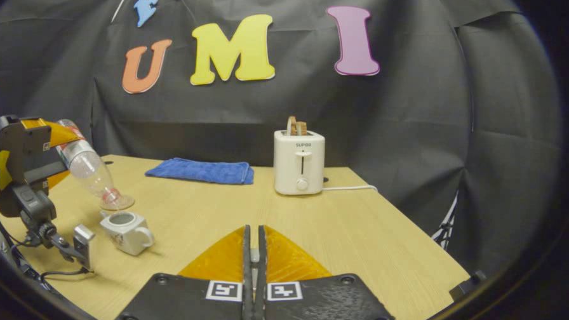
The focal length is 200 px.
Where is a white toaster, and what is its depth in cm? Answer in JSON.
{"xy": [296, 149], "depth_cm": 46.7}
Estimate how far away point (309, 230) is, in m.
0.321
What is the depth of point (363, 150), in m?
0.644
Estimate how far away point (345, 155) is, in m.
0.682
